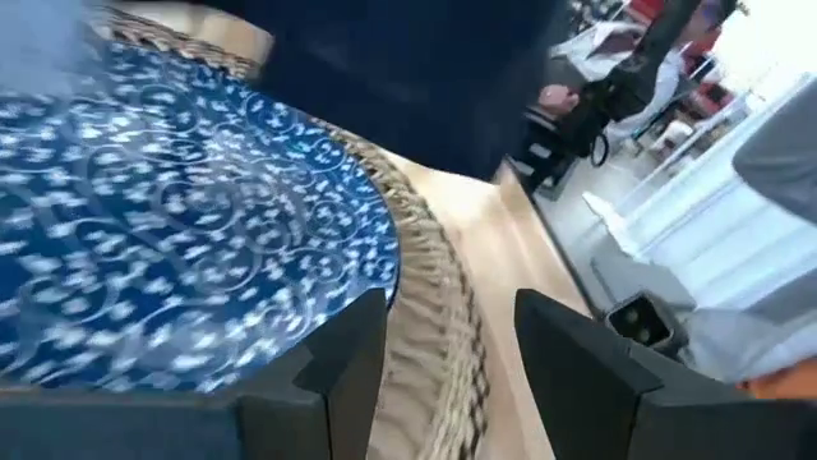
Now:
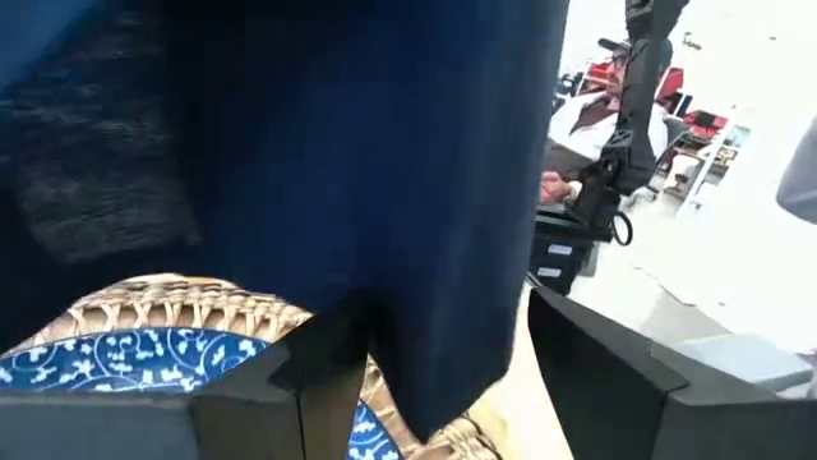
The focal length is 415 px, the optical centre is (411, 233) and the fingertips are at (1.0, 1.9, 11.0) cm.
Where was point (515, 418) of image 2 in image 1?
[469, 235]
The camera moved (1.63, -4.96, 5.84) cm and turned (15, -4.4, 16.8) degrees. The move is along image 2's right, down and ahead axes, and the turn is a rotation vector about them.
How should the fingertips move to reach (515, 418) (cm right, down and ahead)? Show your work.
In image 1: (469, 235)
Lens distortion: small
With the camera's turn undone = (469, 235) rotated by (-15, 4.4, -16.8) degrees = (518, 323)
Parallax in y = 323 - 418 = -95 px
Pixels from centre = 323 - 233 = 90 px
Depth = (focal length * move down - pixels from centre * move ahead) / parallax = (415 * (-4.96) - 90 * 5.84) / (-95) = (-2058.4 - 525.6) / (-95) = -2584 / (-95) = 27.2 cm
Right of the camera = (x - centre x) * depth / focal length = (515 - 411) * 27.2 / 415 = 6.8 cm
Down from the camera = (y - centre y) * depth / focal length = (418 - 233) * 27.2 / 415 = 12.1 cm
Offset = (right, down, depth) - fingertips = (6.8, 12.1, 27.2) - (1.0, 1.9, 11.0) = (5.8, 10.2, 16.2) cm
Would the fingertips close on that exact spot? no
